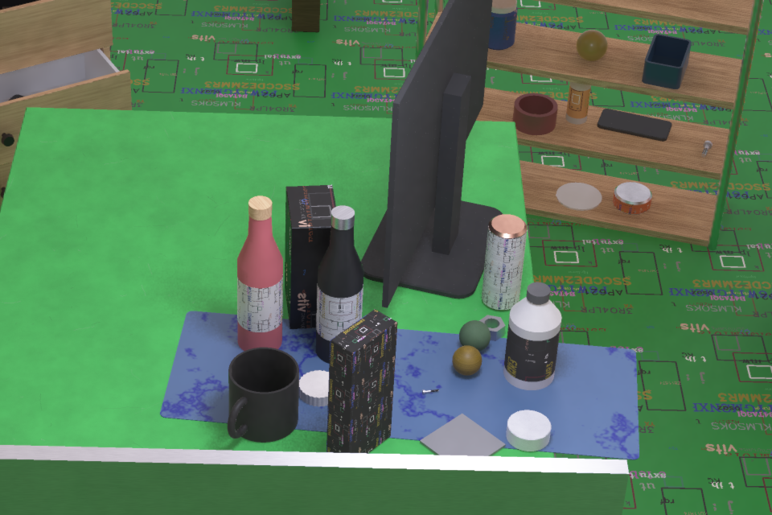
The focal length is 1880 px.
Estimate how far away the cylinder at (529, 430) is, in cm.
244.8
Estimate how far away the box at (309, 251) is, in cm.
258.2
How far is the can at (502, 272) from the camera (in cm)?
272.2
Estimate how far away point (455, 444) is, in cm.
239.5
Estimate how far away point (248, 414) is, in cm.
236.4
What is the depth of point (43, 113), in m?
2.958
